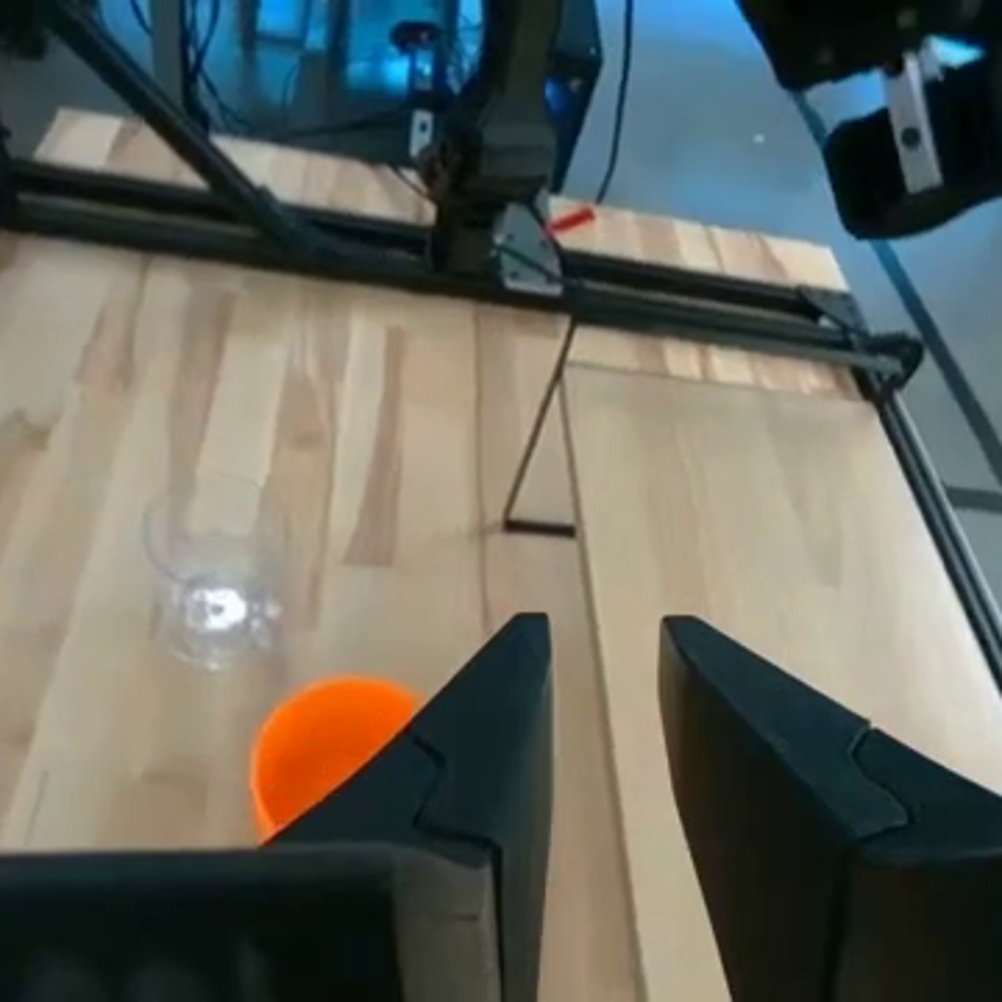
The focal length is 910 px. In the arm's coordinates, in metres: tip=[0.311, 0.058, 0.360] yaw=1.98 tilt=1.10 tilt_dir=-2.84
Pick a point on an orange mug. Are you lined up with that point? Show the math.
Orange mug: pixel (338, 722)
Going straight down, the gripper lands: below the image
Gap right in the image ≈ -0.041 m
Gap up in the image ≈ 0.145 m
Image right, in the arm's axes = (cos(yaw), sin(yaw)) = (cos(1.98), sin(1.98)) = (-0.398, 0.917)
Image up, in the arm's axes = (-sin(yaw), cos(yaw)) = (-0.917, -0.398)
Move = gap right * image right + gap up * image up = -0.041 * (-0.398, 0.917) + 0.145 * (-0.917, -0.398) = (-0.117, -0.095) m
Goal = tip + move = (0.311, 0.058) + (-0.117, -0.095) = (0.194, -0.037) m
Distance to move = sqrt((-0.117)^2 + (-0.095)^2) = 0.151 m
Lined up (within 0.02 m)? 0.151 >= 0.02, so no
